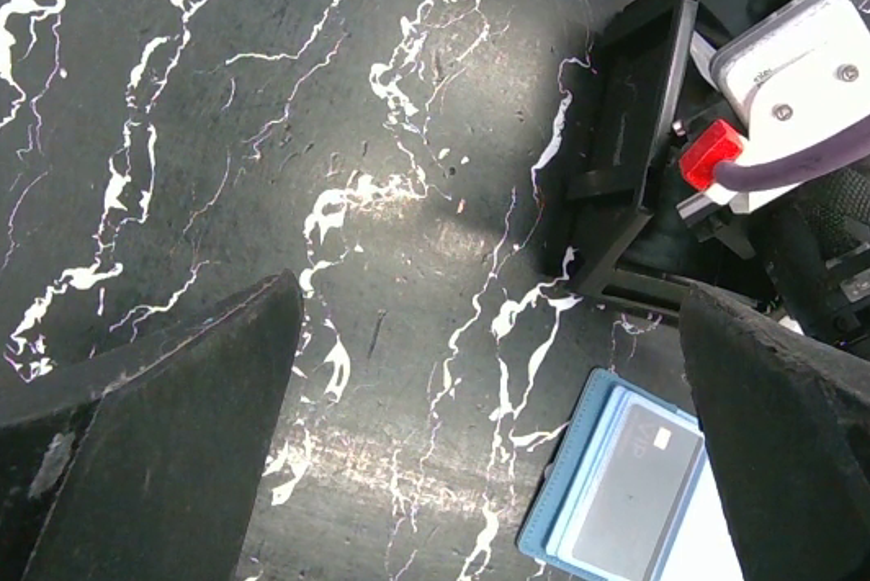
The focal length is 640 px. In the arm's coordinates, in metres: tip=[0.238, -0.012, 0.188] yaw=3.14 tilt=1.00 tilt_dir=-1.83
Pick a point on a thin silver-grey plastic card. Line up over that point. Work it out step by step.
Thin silver-grey plastic card: at (622, 539)
Going straight down, the gripper lands at: (361, 279)
Offset right in the picture ≈ 0.139 m
Offset up in the picture ≈ -0.139 m
Picture right, in the arm's axes = (cos(yaw), sin(yaw)) = (cos(3.14), sin(3.14)) = (-1.000, 0.002)
Picture up, in the arm's axes = (-sin(yaw), cos(yaw)) = (-0.002, -1.000)
Move = offset right × picture right + offset up × picture up = 0.139 × (-1.000, 0.002) + (-0.139) × (-0.002, -1.000) = (-0.139, 0.139) m
Target = tip + move = (0.238, -0.012) + (-0.139, 0.139) = (0.099, 0.127) m
Distance to move = √((-0.139)² + 0.139²) = 0.197 m
Lined up before moving (within 0.02 m)? 0.197 ≥ 0.02, so no
